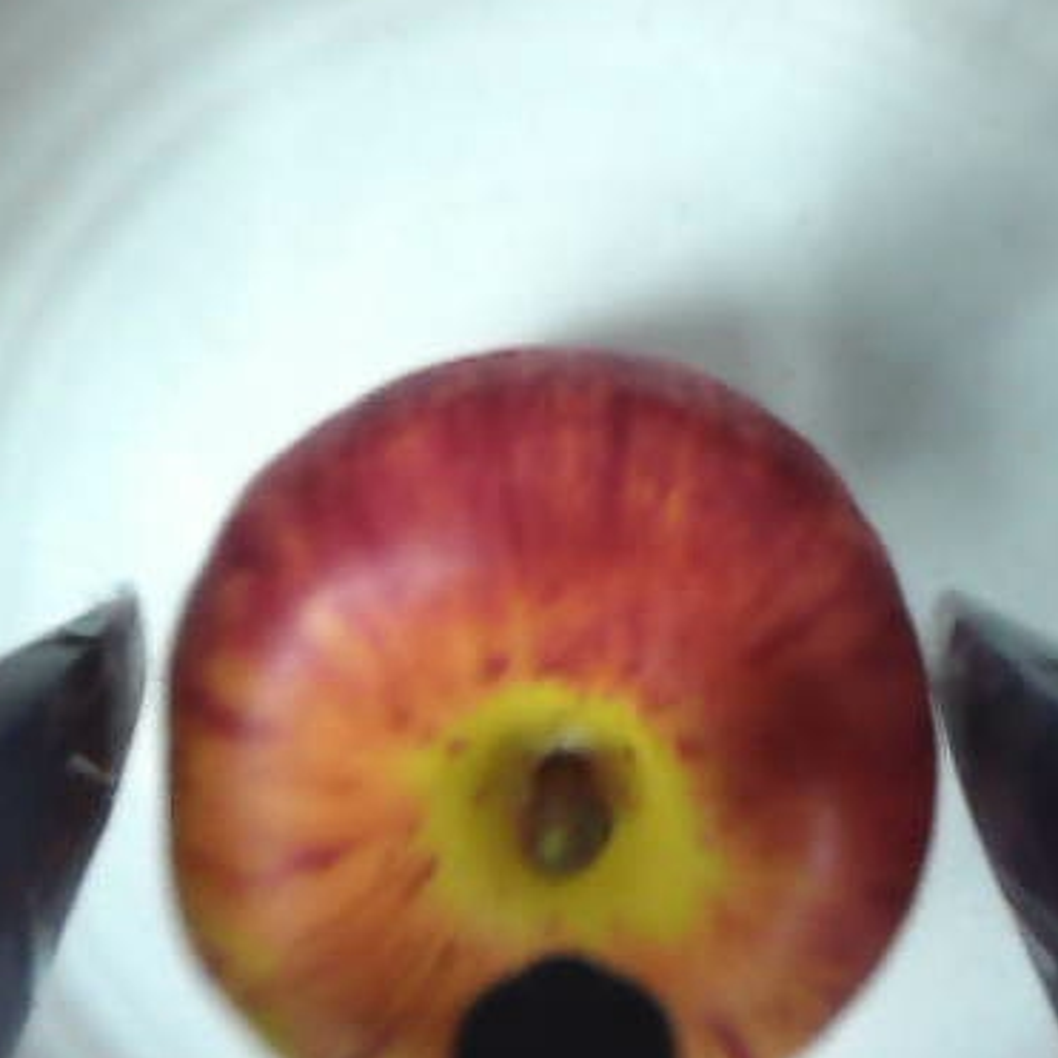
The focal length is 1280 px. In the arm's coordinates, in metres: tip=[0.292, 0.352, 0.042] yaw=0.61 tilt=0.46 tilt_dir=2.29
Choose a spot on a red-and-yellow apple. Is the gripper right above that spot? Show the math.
Red-and-yellow apple: at (551, 700)
Spot straight below the gripper: (543, 629)
Error right in the image ≈ 0.002 m
Error up in the image ≈ -0.002 m
Image right, in the arm's axes = (cos(yaw), sin(yaw)) = (cos(0.61), sin(0.61)) = (0.820, 0.573)
Image up, in the arm's axes = (-sin(yaw), cos(yaw)) = (-0.573, 0.820)
Move = error right × image right + error up × image up = 0.002 × (0.820, 0.573) + (-0.002) × (-0.573, 0.820) = (0.003, 0.000) m
New position = tip + move = (0.292, 0.352) + (0.003, 0.000) = (0.295, 0.352) m
Length of the move = √(0.003² + 0.000²) = 0.003 m
Lined up (within 0.02 m)? 0.003 < 0.02, so yes
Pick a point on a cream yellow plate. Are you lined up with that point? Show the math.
Cream yellow plate: at (469, 47)
Spot straight below the gripper: (543, 629)
Error right in the image ≈ -0.010 m
Error up in the image ≈ 0.066 m
Image right, in the arm's axes = (cos(yaw), sin(yaw)) = (cos(0.61), sin(0.61)) = (0.820, 0.573)
Image up, in the arm's axes = (-sin(yaw), cos(yaw)) = (-0.573, 0.820)
Move = error right × image right + error up × image up = -0.010 × (0.820, 0.573) + 0.066 × (-0.573, 0.820) = (-0.046, 0.048) m
New position = tip + move = (0.292, 0.352) + (-0.046, 0.048) = (0.246, 0.400) m
Length of the move = √((-0.046)² + 0.048²) = 0.066 m
Lined up (within 0.02 m)? 0.066 ≥ 0.02, so no
